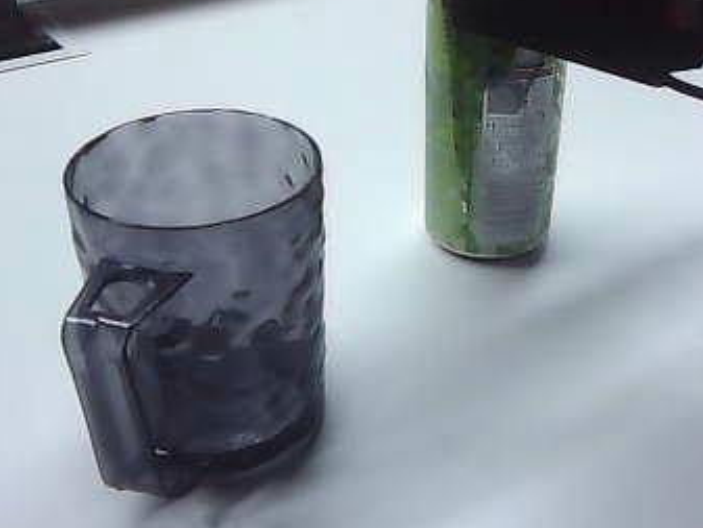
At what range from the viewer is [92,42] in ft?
2.072

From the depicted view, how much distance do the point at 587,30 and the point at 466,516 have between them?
16.6 cm

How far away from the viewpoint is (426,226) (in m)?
0.420

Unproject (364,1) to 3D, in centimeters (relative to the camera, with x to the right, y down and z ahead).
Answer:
(0.9, -19.9, 70.5)

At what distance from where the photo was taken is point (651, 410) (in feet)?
1.080

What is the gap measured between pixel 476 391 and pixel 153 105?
298 mm

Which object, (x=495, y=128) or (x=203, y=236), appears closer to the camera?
(x=203, y=236)

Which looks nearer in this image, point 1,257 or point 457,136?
point 457,136

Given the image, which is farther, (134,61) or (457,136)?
(134,61)

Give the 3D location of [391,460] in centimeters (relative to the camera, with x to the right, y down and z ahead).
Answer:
(1.3, 6.3, 31.2)

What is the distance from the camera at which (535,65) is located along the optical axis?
0.350m

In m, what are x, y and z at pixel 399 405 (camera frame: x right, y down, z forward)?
(0.017, 0.049, 0.333)

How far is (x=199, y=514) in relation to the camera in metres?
0.296

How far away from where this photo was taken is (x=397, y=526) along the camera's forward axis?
290 mm

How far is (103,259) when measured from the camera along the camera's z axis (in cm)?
25.9

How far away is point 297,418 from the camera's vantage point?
30.6 cm

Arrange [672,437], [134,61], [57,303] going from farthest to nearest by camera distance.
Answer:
1. [134,61]
2. [57,303]
3. [672,437]

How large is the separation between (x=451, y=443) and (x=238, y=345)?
0.088m

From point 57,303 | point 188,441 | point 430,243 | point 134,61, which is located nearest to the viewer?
point 188,441

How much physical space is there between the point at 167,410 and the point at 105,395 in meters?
0.031

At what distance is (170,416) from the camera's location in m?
0.284

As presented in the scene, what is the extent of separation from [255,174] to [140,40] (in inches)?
14.49

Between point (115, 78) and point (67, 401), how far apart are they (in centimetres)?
29.7
